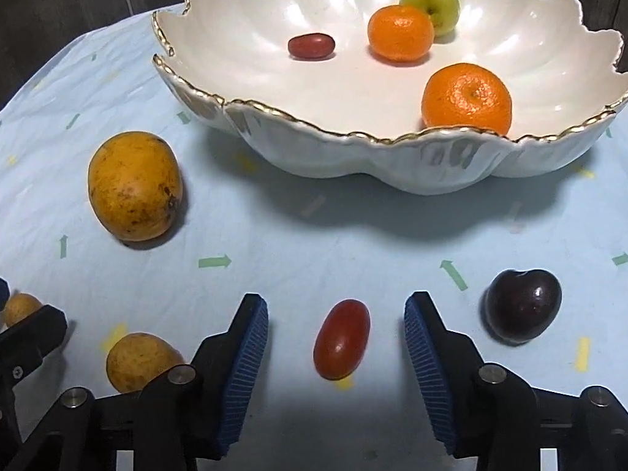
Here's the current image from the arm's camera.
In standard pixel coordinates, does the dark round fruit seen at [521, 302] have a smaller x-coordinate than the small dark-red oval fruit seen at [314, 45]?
no
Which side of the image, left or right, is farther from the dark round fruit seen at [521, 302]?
left
